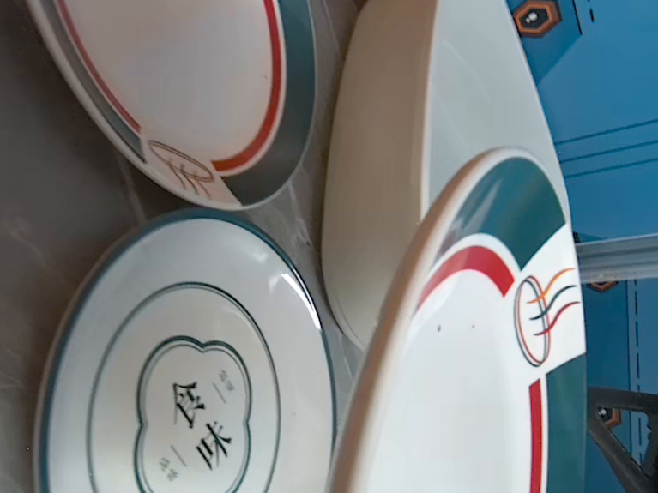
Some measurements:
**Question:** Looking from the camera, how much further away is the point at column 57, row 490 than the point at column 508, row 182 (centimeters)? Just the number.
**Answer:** 5.3

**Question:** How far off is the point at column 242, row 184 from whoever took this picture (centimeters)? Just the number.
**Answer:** 31.5

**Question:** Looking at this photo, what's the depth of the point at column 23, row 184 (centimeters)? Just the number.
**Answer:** 22.7

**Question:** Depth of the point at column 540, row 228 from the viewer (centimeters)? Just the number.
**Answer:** 18.1

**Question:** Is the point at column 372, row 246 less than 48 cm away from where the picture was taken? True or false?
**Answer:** True.

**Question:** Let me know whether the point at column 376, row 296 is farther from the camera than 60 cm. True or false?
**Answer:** False.

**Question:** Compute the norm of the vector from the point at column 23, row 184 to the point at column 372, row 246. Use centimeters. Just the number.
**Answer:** 19.9

